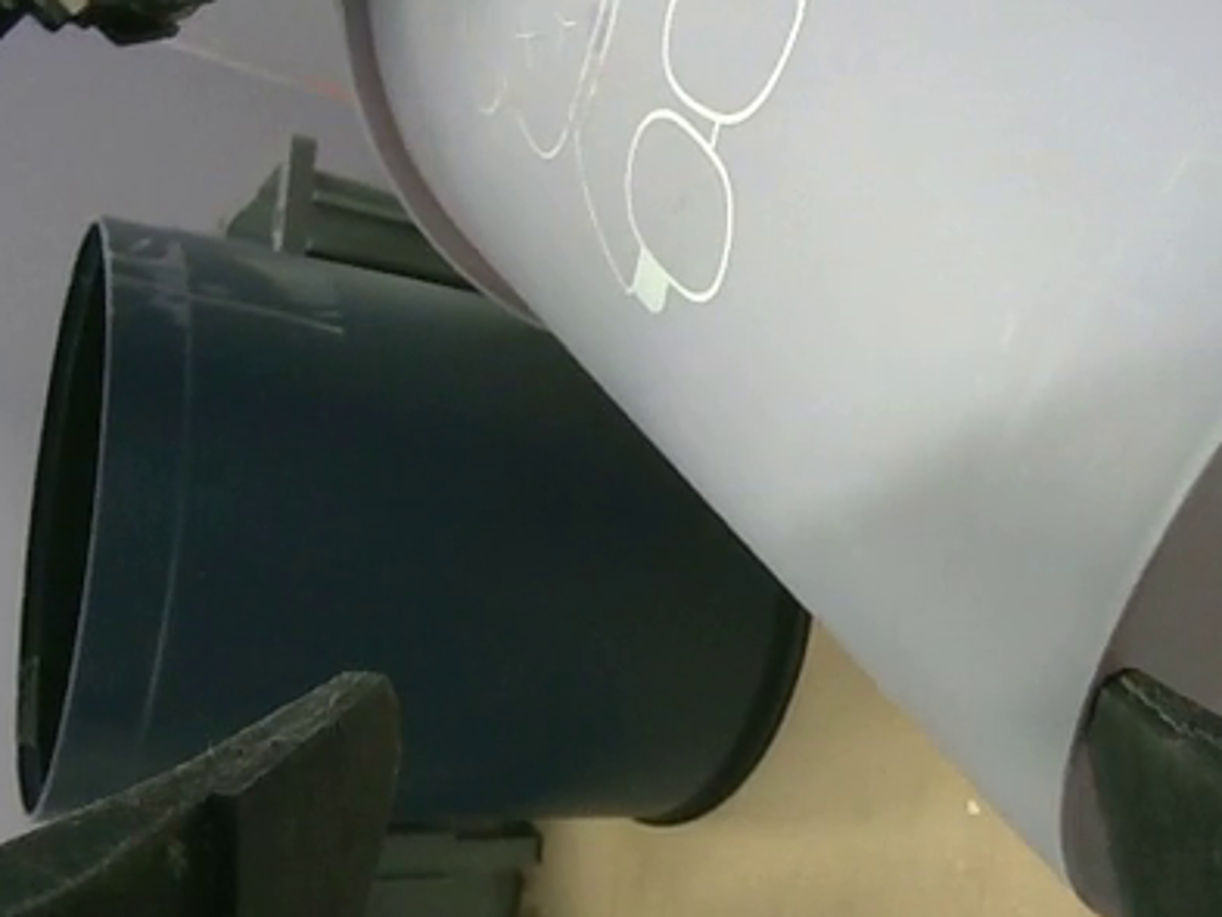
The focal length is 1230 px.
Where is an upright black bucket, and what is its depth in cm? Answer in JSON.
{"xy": [356, 548], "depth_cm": 40.2}
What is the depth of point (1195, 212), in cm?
12.3
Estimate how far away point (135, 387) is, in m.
0.367
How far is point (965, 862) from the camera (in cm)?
41.7
